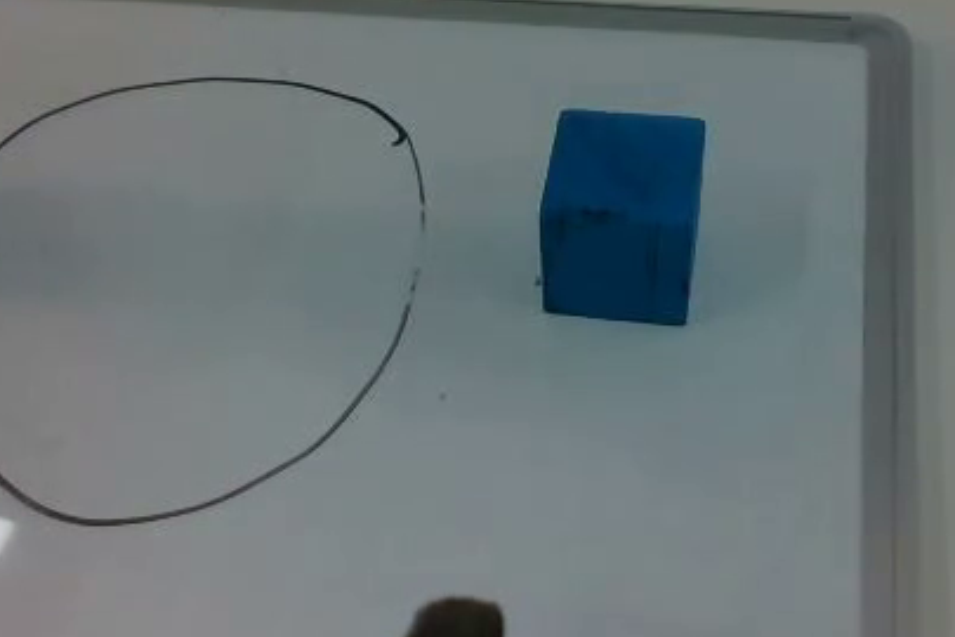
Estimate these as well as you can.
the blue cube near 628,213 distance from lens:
44.1 centimeters
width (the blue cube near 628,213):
4.9 centimeters
